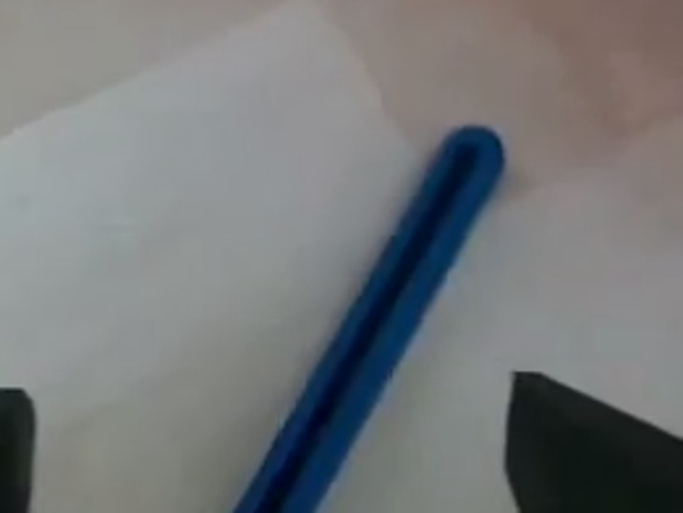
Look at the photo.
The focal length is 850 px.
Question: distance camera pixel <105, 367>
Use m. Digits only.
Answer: 0.133

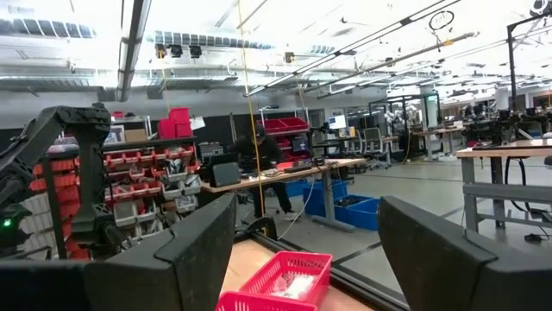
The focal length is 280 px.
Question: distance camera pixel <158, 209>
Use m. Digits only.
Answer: 2.134

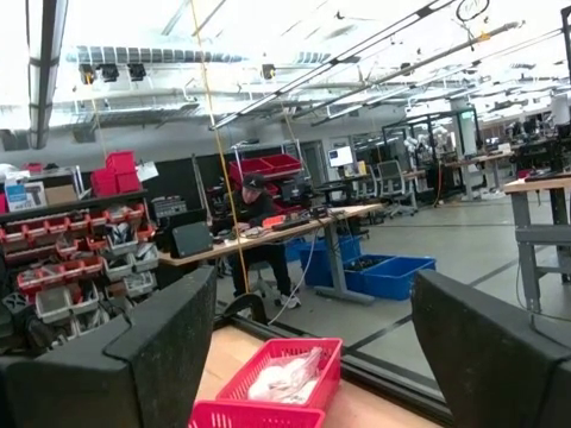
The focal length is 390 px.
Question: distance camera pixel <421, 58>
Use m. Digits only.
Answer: 5.197

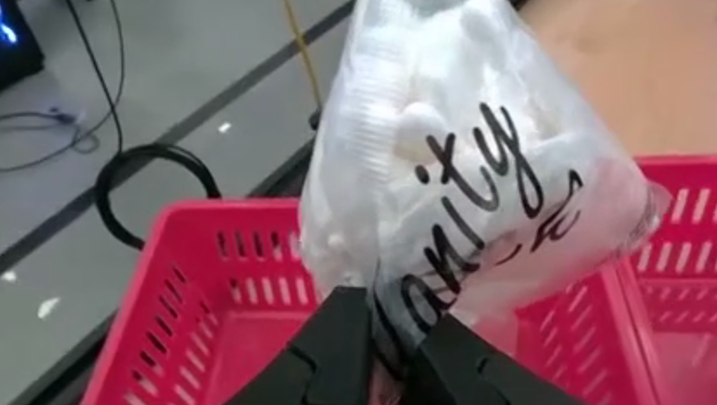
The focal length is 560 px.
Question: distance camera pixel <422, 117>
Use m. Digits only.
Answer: 0.089

